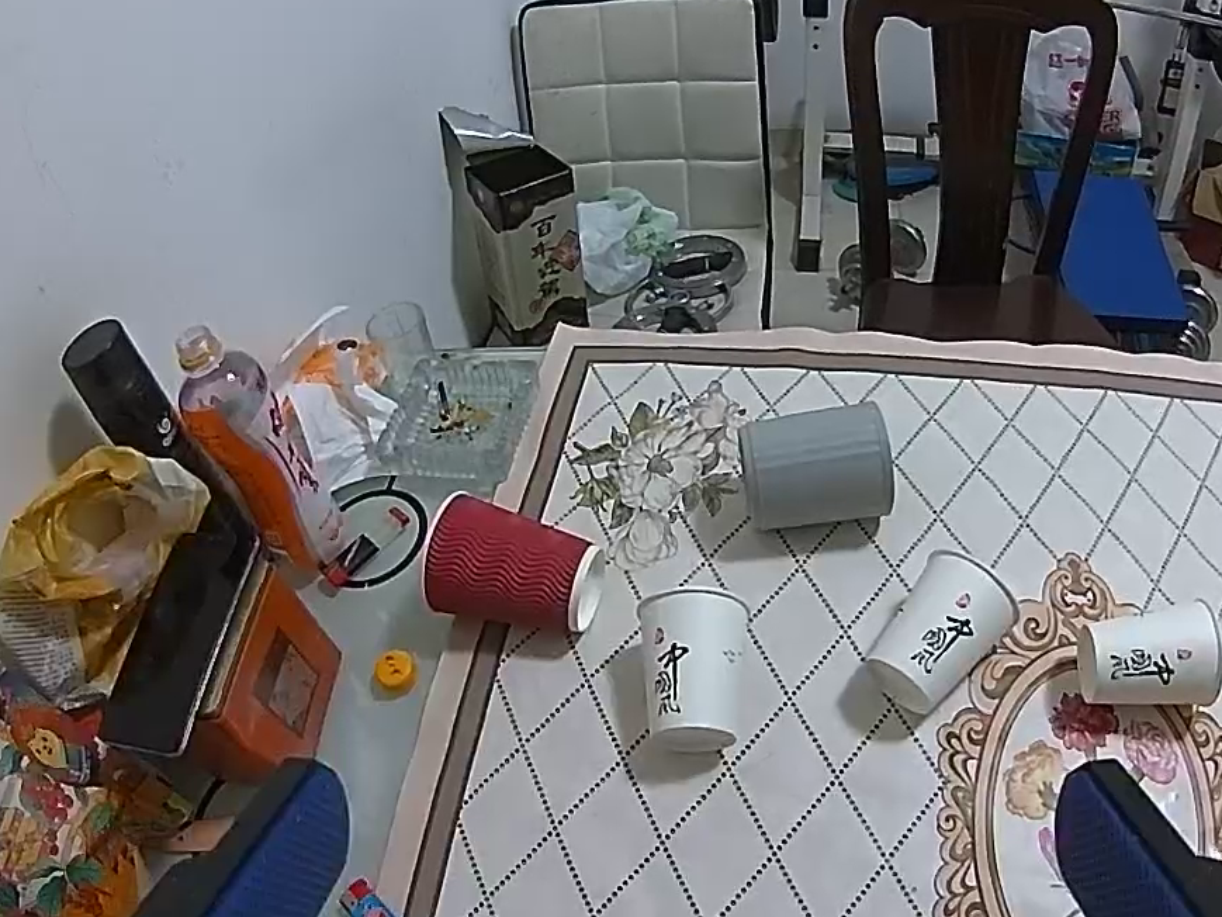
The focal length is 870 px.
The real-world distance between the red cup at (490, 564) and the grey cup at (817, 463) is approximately 23.4 cm.
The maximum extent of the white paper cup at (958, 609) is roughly 10.1 cm.
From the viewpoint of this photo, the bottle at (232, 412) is 52.9 cm away.
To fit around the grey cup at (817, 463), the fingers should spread 10.6 cm.
